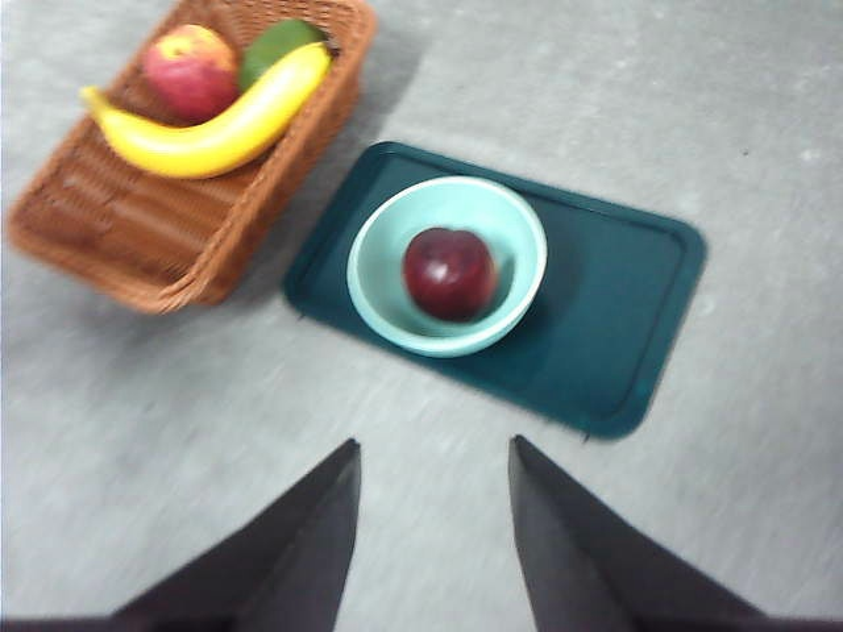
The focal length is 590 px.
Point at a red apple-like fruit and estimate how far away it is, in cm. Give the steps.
Pixel: (191, 69)
Edge pixels: (161, 100), (225, 43)
Size in pixels = √((225 − 161)² + (100 − 43)²) = 86 px
Physical size ≈ 6.8 cm
Distance from the camera = focal length × physical size ÷ size in pixels = 590 × 6.8 ÷ 86 = 46.7 cm
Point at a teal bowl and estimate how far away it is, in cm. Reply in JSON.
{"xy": [376, 296], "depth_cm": 37.4}
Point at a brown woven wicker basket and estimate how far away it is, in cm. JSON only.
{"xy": [125, 231], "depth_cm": 48.7}
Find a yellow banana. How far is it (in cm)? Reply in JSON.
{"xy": [212, 132], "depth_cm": 45.2}
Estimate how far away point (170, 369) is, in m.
0.433
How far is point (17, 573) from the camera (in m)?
0.387
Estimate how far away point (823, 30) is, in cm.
45.2
